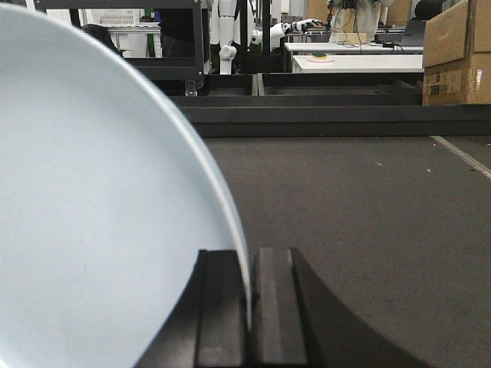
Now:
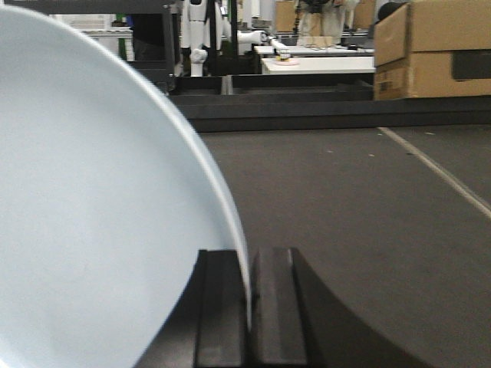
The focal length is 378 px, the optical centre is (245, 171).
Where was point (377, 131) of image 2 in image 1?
[430, 141]
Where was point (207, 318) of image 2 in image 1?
on the gripper
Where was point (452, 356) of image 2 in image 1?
out of view
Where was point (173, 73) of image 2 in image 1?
[201, 71]
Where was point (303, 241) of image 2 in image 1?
[359, 279]
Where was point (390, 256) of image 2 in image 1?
[470, 305]
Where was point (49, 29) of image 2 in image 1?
moved
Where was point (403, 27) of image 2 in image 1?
[464, 24]
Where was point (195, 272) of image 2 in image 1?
on the gripper
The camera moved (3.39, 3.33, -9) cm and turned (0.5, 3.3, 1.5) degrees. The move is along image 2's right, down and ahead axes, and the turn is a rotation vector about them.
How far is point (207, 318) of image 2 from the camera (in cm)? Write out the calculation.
In image 1: it moves with the camera, so can't triangulate
Depth ≈ 8.2 cm
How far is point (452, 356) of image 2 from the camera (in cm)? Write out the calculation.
In image 1: out of view, so can't triangulate
Depth ≈ 39.4 cm
